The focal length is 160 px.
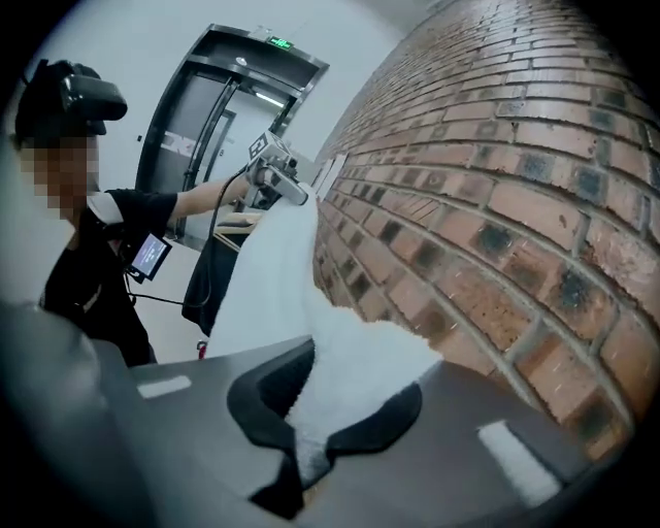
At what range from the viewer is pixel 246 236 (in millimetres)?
526

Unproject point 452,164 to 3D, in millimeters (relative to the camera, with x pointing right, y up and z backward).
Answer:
(195, 156, -192)

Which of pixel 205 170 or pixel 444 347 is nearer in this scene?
pixel 444 347

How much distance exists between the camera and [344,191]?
0.543 m

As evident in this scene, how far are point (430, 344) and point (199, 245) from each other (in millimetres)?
3383

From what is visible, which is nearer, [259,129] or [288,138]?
[288,138]

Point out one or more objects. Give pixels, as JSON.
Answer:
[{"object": "cloth", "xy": [339, 382]}]

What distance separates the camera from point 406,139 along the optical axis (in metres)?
0.313

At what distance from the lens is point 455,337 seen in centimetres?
13.3

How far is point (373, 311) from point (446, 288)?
122mm

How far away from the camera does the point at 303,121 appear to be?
58.13 inches

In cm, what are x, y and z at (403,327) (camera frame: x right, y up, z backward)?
(9.8, -9.2, -19.3)

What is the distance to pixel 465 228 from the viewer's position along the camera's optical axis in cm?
15.9

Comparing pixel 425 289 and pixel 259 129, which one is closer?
pixel 425 289

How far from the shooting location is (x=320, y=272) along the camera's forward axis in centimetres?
48.5

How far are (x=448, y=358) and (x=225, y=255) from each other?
0.701 m

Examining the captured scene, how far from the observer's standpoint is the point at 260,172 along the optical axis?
0.907ft

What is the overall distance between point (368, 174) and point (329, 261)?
0.286 meters
